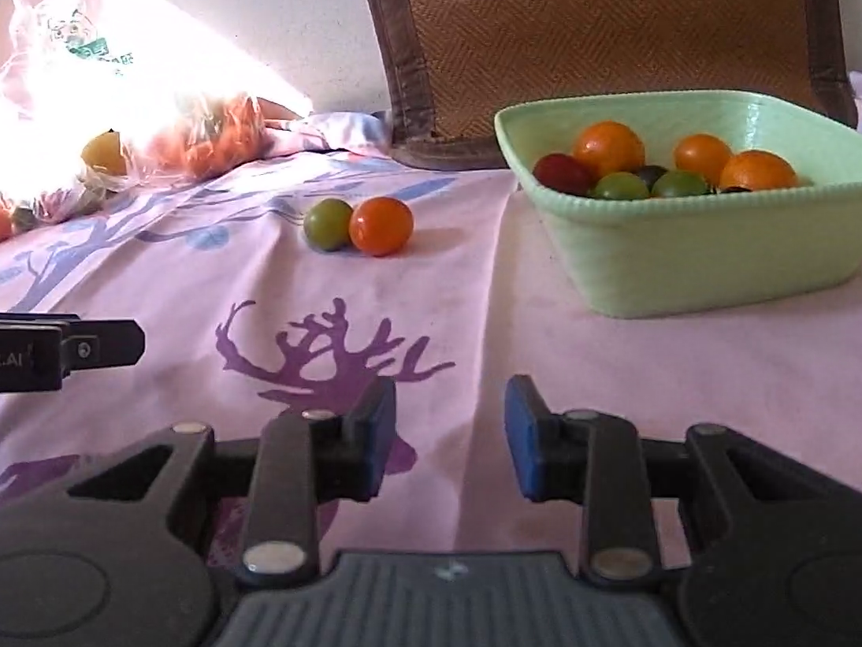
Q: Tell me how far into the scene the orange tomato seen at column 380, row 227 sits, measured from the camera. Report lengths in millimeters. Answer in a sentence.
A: The estimated depth of the orange tomato seen at column 380, row 227 from the camera is 277 mm.
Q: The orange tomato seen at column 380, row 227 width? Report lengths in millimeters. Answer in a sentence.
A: The orange tomato seen at column 380, row 227 is roughly 31 mm across.
